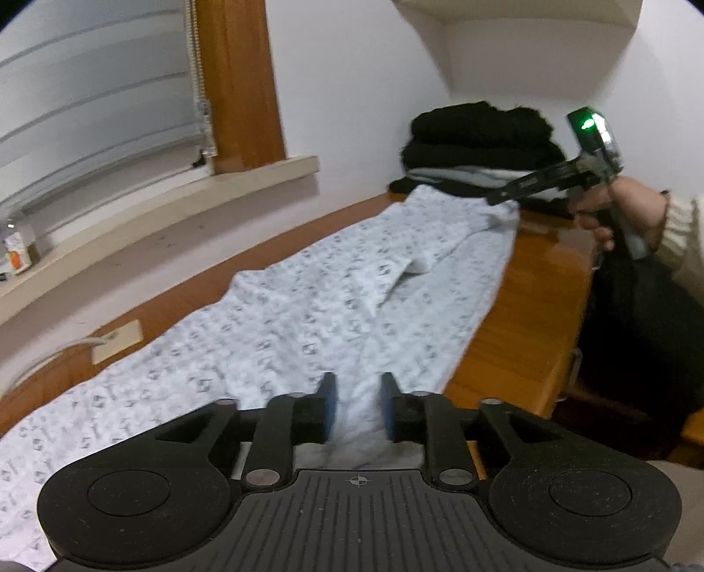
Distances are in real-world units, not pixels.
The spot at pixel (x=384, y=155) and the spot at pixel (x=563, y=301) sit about 0.49 metres from each other.
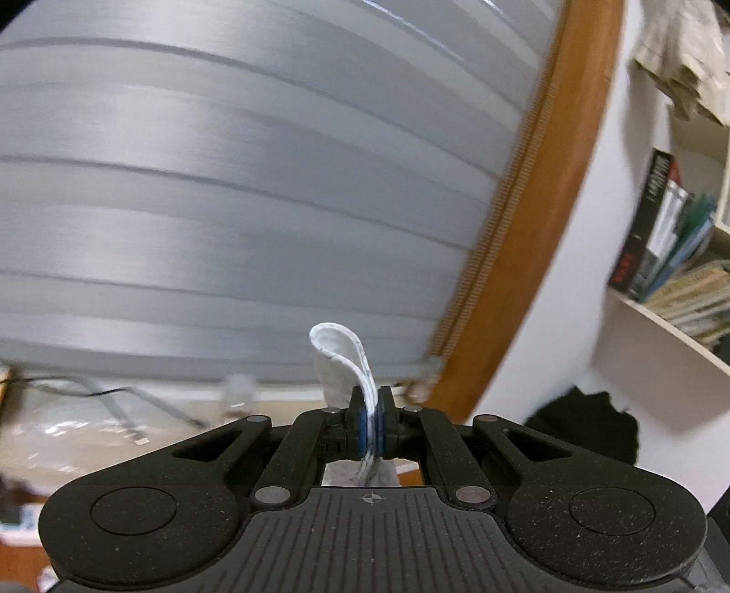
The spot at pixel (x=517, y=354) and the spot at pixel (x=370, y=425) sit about 0.59 metres from each other.
